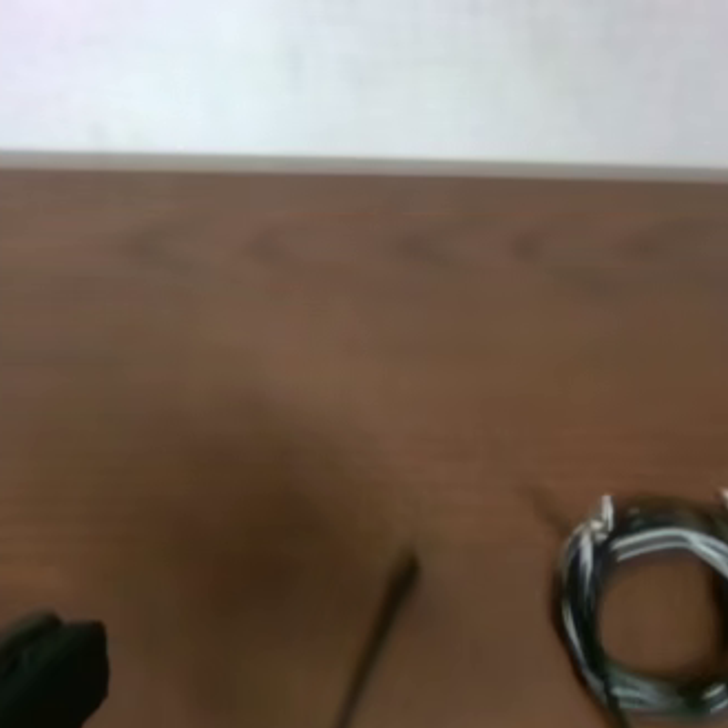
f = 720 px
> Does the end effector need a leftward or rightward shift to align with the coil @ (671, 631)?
right
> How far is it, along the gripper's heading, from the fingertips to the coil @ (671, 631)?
23.0 cm
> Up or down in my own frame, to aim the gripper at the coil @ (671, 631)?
down
